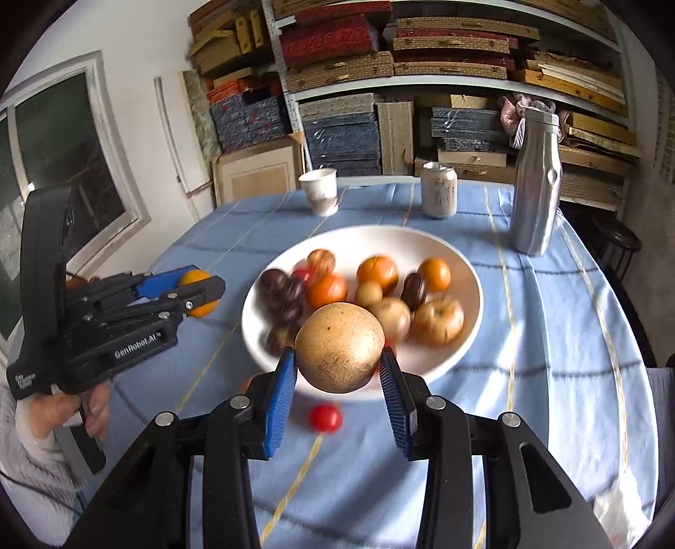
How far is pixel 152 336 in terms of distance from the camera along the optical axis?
0.108m

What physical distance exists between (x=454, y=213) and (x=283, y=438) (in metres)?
0.435

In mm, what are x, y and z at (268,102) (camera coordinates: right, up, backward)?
(-411, 1074, -1186)

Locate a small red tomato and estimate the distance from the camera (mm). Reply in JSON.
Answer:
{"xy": [325, 418], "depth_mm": 184}

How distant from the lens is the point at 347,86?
97.8 cm

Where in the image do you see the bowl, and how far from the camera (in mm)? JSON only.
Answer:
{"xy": [473, 303], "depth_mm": 231}

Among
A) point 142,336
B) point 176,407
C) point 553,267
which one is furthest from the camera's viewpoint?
point 553,267

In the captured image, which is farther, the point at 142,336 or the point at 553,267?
the point at 553,267

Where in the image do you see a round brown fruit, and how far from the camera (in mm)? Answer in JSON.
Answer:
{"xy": [339, 346], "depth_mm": 110}

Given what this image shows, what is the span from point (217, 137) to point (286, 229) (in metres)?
1.464

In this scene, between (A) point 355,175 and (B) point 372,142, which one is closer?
(B) point 372,142

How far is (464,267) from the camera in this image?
0.882 ft

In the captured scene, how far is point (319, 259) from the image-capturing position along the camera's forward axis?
32.3 cm

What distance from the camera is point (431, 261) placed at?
271mm

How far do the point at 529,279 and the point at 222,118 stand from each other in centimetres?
180.4

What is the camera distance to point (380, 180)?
1.284 m

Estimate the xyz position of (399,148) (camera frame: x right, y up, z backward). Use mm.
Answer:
(308, 709, -1163)

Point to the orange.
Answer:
(204, 310)

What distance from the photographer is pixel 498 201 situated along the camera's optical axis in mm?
436

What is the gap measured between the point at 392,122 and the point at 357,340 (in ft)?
4.284

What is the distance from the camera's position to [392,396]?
0.091m
